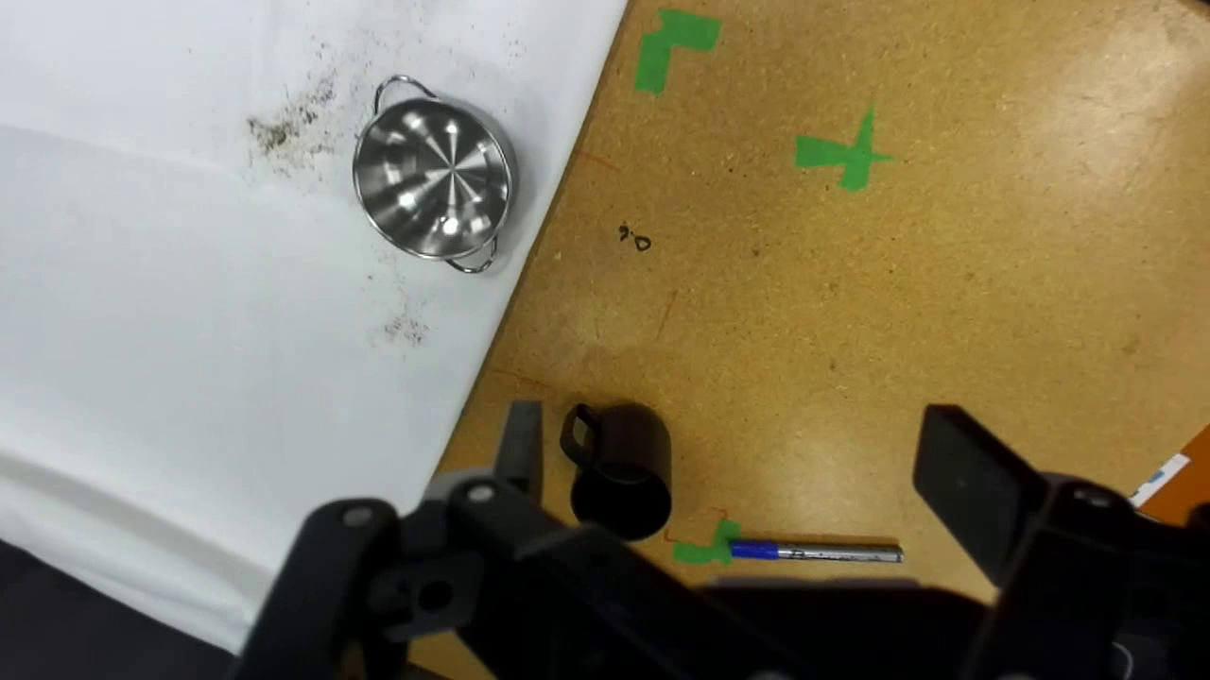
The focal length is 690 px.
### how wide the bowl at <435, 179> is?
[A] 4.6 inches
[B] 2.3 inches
A

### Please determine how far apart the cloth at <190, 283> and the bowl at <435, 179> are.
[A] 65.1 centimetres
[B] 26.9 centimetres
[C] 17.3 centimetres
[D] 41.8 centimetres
B

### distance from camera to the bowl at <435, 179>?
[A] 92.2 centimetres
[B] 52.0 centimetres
B

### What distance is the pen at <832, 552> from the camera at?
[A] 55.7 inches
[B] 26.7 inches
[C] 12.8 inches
B

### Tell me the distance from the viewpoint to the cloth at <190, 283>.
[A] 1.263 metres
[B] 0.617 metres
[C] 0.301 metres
B

